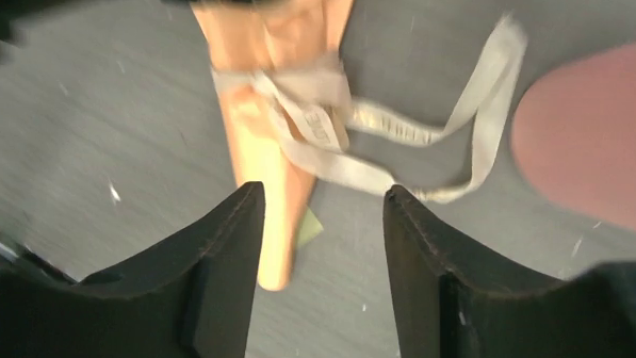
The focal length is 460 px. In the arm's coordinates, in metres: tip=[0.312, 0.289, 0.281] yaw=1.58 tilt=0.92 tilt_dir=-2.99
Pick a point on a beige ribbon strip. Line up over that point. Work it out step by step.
Beige ribbon strip: pixel (308, 94)
Spot straight below the gripper: (379, 168)
Gap right in the picture ~ -0.052 m
Gap up in the picture ~ 0.060 m
Picture right, in the arm's axes = (cos(yaw), sin(yaw)) = (cos(1.58), sin(1.58)) = (-0.009, 1.000)
Picture up, in the arm's axes = (-sin(yaw), cos(yaw)) = (-1.000, -0.009)
Move = gap right * picture right + gap up * picture up = -0.052 * (-0.009, 1.000) + 0.060 * (-1.000, -0.009) = (-0.060, -0.053) m
Goal = tip + move = (0.312, 0.289) + (-0.060, -0.053) = (0.252, 0.236) m
Length of the move = sqrt((-0.060)**2 + (-0.053)**2) = 0.080 m
Already lined up (within 0.02 m)? 0.080 >= 0.02, so no
